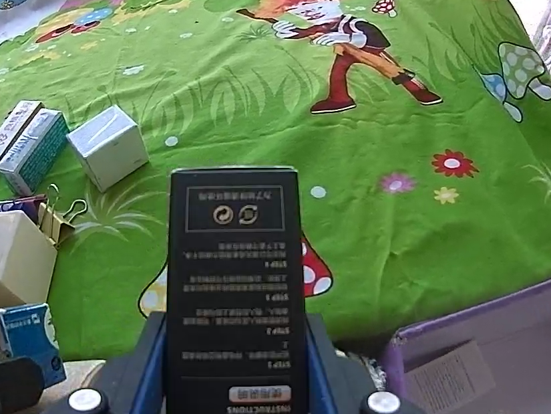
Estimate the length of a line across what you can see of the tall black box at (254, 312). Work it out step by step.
True span ~ 3.7 cm
Edge pixels: (167, 315), (304, 311)
Apparent span = sqrt((304 - 167)**2 + (315 - 311)**2) = 137 px
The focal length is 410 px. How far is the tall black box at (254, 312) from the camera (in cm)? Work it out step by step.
Depth = focal length * true span / apparent span = 410 * 3.7 / 137 = 11.1 cm
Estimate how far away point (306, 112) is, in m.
0.315
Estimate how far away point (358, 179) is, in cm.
27.3
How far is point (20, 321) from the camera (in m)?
0.130
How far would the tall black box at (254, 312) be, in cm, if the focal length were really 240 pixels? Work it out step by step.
Depth = focal length * true span / apparent span = 240 * 3.7 / 137 = 6.5 cm
